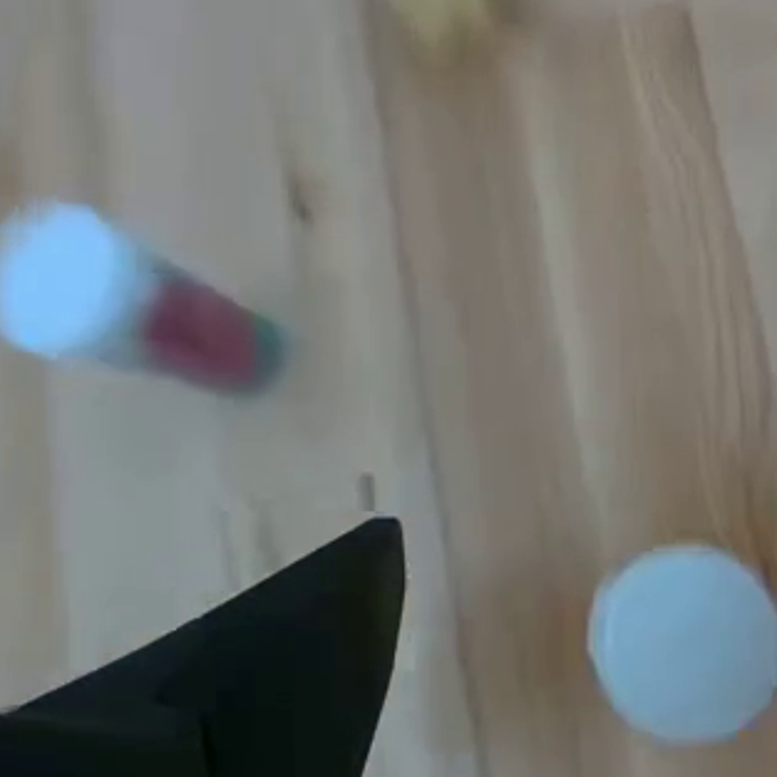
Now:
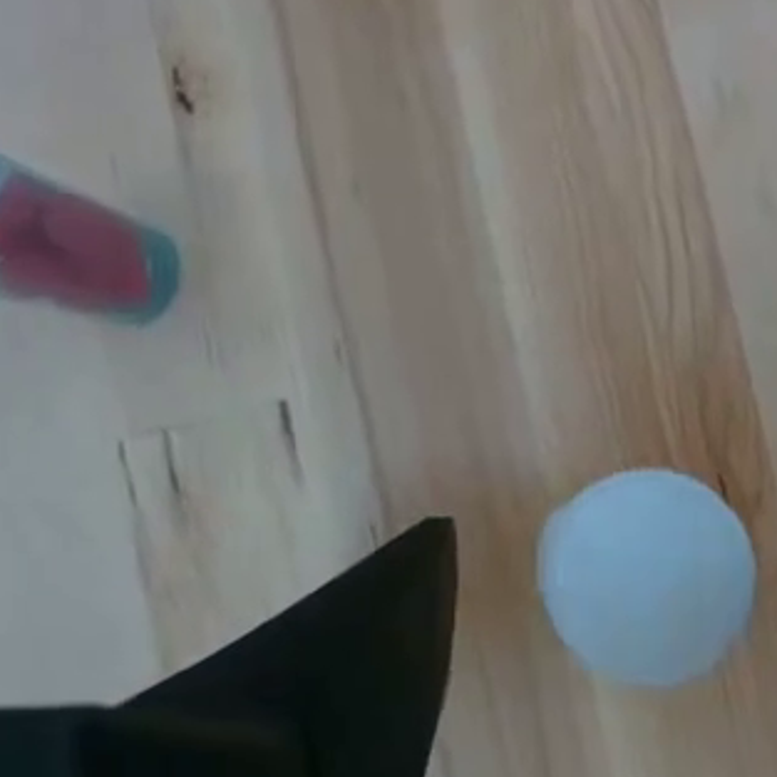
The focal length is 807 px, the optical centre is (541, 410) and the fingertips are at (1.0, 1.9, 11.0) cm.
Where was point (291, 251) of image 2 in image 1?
[384, 343]
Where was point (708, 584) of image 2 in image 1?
[743, 651]
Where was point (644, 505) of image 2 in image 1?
[684, 573]
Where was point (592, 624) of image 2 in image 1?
[636, 680]
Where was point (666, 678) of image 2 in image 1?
[703, 735]
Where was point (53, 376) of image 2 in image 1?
[168, 444]
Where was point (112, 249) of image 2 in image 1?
[232, 338]
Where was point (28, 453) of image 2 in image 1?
[140, 512]
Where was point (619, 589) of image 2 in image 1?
[663, 651]
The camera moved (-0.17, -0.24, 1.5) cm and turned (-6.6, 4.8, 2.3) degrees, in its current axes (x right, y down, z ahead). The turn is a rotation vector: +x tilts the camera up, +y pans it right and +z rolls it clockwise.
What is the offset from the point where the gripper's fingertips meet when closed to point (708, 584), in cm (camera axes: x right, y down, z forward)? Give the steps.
Match in image 1: (743, 651)
Lens distortion: small
Without the rotation = (743, 651) rotated by (6.6, -4.8, -2.3) degrees = (675, 543)
Disparity in y = 543 − 584 = -41 px
Pixels from centre = 543 − 410 = 133 px
Depth = (focal length × move down − pixels from centre × move ahead) / disparity = (807 × (-0.24) − 133 × 1.5) / (-41) = (-193.68 − 199.5) / (-41) = -393.18 / (-41) = 9.6 cm
Right of the camera = (x − centre x) × depth / focal length = (708 − 541) × 9.6 / 807 = 2.0 cm
Down from the camera = (y − centre y) × depth / focal length = (584 − 410) × 9.6 / 807 = 2.1 cm
From the fingertips = (right, down, depth) − fingertips = (2.0, 2.1, 9.6) − (1.0, 1.9, 11.0) = (1.0, 0.2, -1.4) cm
Would the fingertips close on that exact spot? yes
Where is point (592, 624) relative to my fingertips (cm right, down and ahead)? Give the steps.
Match in image 1: (636, 680)
Lens distortion: small
Without the rotation = (636, 680) rotated by (6.6, -4.8, -2.3) degrees = (575, 576)
Disparity in y = 576 − 624 = -48 px
Pixels from centre = 576 − 410 = 166 px
Depth = (focal length × move down − pixels from centre × move ahead) / disparity = (807 × (-0.24) − 166 × 1.5) / (-48) = (-193.68 − 249) / (-48) = -442.68 / (-48) = 9.2 cm
Right of the camera = (x − centre x) × depth / focal length = (592 − 541) × 9.2 / 807 = 0.6 cm
Down from the camera = (y − centre y) × depth / focal length = (624 − 410) × 9.2 / 807 = 2.4 cm
From the fingertips = (right, down, depth) − fingertips = (0.6, 2.4, 9.2) − (1.0, 1.9, 11.0) = (-0.4, 0.5, -1.8) cm
Would the fingertips close on that exact spot? yes
